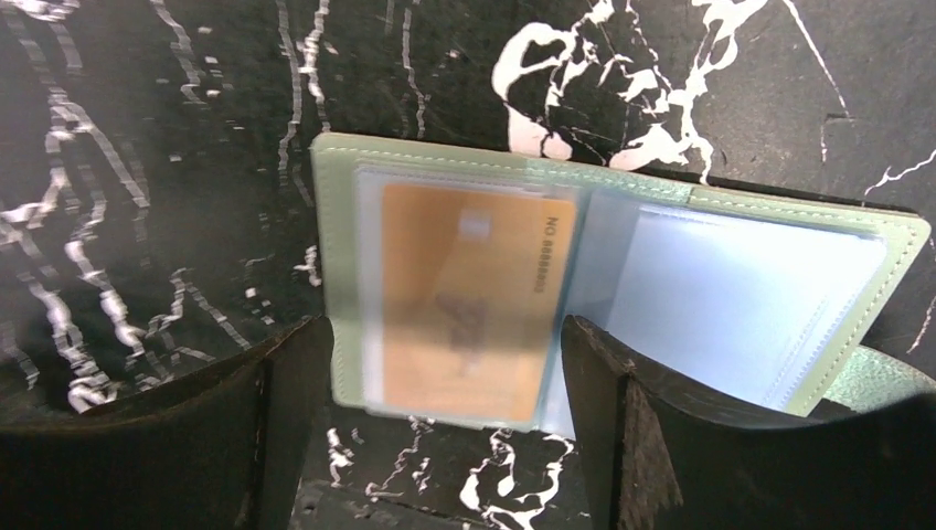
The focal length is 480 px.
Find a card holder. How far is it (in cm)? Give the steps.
Position in the image: (738, 281)
Edge pixels: (323, 269), (861, 337)
Apparent size = √((861 - 323)² + (337 - 269)²) = 542 px
Real size ≈ 16.4 cm
Depth = focal length × real size / apparent size = 480 × 16.4 / 542 = 14.5 cm
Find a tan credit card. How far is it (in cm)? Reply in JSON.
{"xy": [476, 243], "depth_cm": 14.3}
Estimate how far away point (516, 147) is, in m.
0.130
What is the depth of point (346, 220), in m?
0.149
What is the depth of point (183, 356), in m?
0.208
